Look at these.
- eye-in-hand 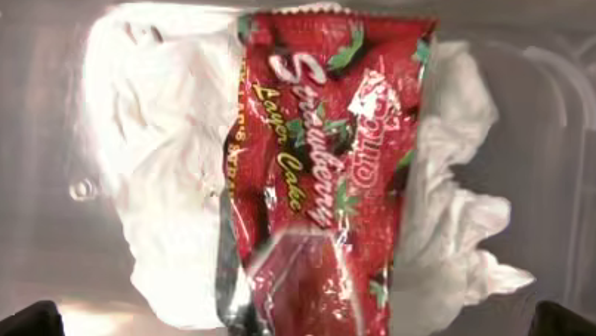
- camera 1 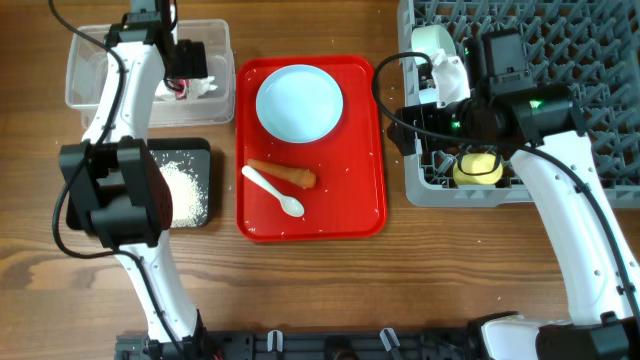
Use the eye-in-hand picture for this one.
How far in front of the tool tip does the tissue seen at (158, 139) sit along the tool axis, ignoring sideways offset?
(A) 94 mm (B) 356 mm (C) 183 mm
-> (A) 94 mm
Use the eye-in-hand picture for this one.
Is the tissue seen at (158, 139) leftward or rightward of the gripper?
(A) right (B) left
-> (B) left
